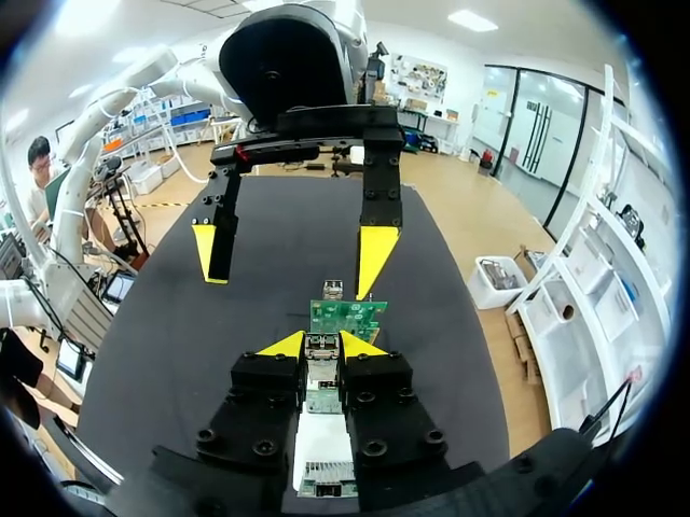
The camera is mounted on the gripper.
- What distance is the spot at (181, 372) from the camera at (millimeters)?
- 239 millimeters
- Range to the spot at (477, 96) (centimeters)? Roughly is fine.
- 290 centimeters
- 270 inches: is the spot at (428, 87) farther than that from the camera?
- no
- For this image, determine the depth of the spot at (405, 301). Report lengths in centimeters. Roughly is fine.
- 37 centimeters
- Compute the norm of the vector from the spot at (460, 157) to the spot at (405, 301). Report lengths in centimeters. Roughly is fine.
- 442 centimeters
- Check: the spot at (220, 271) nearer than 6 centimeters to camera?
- no
